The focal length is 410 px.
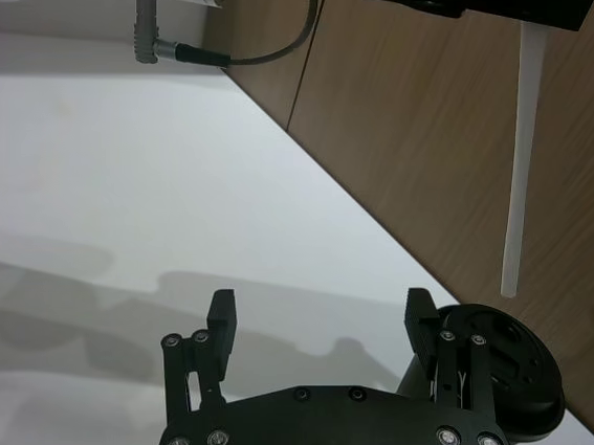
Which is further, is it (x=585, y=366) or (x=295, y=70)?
(x=295, y=70)

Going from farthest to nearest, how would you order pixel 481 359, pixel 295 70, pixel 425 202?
1. pixel 295 70
2. pixel 425 202
3. pixel 481 359

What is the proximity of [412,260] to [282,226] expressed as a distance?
0.157 metres

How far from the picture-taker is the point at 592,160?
12.57 inches

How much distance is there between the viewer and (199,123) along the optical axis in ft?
1.935

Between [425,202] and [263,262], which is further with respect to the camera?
[425,202]

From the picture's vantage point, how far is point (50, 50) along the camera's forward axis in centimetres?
64.6

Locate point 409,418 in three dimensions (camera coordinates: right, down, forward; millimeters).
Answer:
(30, 53, 111)

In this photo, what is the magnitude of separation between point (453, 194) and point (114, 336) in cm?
34.2

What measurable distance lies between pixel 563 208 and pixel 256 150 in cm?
37.2

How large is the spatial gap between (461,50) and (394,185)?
16.4 cm

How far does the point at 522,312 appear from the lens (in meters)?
0.388

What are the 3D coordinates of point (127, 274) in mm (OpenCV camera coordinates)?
(-145, 45, 350)

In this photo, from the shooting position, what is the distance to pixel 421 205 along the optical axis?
0.464 meters

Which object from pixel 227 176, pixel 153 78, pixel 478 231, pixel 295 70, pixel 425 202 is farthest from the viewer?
pixel 153 78

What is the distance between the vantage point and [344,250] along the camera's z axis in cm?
45.8

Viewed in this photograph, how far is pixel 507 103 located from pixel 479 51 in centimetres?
5.7

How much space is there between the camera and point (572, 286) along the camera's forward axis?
0.347 meters

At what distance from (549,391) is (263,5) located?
2.104ft

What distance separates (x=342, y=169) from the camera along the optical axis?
564 mm

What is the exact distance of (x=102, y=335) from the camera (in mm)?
302

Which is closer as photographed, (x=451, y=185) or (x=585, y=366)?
(x=585, y=366)

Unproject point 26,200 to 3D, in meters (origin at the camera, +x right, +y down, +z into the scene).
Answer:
(-0.254, -0.021, 0.382)
